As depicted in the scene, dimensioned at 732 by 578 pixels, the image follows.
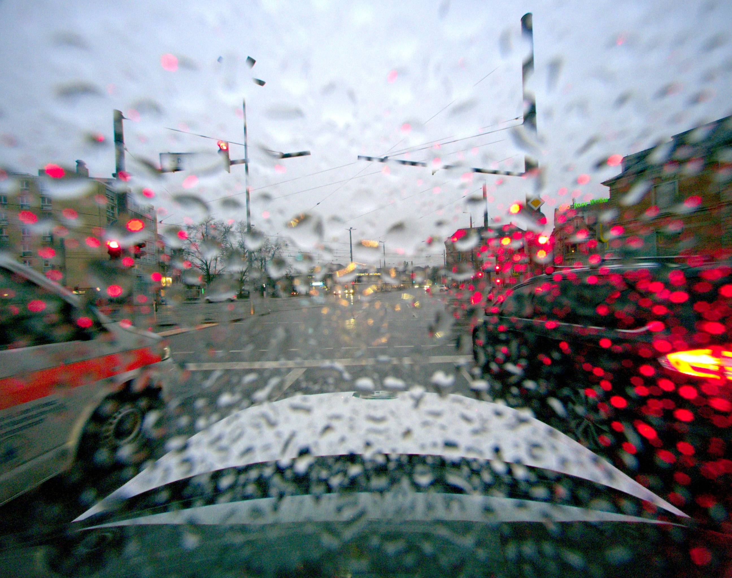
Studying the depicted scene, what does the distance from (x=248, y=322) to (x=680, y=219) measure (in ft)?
113

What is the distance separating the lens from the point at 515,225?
9.79m

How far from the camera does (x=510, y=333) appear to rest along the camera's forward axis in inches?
153

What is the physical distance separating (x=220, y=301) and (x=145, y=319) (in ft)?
147

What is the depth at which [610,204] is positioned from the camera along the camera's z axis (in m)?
8.46

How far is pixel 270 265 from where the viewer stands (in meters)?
77.1

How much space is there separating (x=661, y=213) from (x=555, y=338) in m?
32.5

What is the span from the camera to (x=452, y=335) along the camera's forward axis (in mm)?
8512

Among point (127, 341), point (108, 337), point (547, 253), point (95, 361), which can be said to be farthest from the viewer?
point (547, 253)

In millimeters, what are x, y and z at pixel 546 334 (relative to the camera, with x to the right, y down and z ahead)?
(1934, 513, 3015)

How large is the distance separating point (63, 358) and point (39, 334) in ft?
0.74

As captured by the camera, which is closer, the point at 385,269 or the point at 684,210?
the point at 684,210

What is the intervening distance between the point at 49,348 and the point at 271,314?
15.3 m

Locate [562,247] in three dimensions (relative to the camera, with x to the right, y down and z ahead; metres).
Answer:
(6.47, -1.33, 9.24)

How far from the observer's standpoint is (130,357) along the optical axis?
247 cm

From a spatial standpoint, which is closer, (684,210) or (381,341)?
(381,341)

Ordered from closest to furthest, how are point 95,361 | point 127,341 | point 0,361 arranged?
1. point 0,361
2. point 95,361
3. point 127,341

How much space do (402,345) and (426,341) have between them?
2.73ft

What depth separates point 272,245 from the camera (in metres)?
80.0

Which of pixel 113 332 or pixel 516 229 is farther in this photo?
pixel 516 229

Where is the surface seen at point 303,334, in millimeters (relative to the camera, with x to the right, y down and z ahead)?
(-2313, 1566, 9339)

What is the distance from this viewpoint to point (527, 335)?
11.4ft

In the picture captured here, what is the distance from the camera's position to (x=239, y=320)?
538 inches
